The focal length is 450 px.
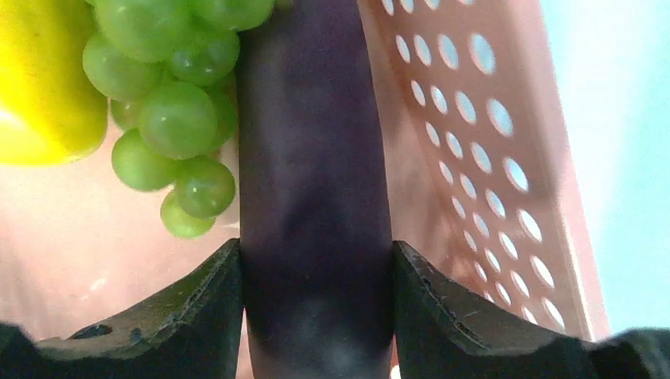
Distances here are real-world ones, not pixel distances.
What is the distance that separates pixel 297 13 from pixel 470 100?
0.05m

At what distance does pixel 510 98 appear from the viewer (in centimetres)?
9.5

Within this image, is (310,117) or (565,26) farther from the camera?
(565,26)

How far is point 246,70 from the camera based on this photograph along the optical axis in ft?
0.38

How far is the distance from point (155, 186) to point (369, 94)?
62 millimetres

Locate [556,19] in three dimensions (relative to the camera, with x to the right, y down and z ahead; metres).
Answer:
(0.083, -0.064, 0.170)

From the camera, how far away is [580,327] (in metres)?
0.11

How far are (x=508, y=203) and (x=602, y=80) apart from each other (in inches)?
3.92

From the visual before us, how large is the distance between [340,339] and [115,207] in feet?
0.33

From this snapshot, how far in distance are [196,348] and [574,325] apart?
0.09 meters

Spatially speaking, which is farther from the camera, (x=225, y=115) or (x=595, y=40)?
(x=595, y=40)

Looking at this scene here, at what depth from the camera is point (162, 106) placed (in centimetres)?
10.2

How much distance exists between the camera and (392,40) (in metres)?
0.14

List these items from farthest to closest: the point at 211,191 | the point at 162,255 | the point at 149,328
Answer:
the point at 162,255 > the point at 211,191 > the point at 149,328

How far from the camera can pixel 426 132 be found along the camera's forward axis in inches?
6.08

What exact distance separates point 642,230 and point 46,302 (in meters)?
0.26

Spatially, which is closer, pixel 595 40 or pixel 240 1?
pixel 240 1

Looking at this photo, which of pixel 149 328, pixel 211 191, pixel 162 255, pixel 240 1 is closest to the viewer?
pixel 149 328

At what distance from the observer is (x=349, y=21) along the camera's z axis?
117mm

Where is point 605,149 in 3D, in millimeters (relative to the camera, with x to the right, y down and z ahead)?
(115, -17, 192)

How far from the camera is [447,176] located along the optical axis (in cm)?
15.5

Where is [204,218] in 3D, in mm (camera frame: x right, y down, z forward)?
(-36, 8, 122)

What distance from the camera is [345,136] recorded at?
0.379ft
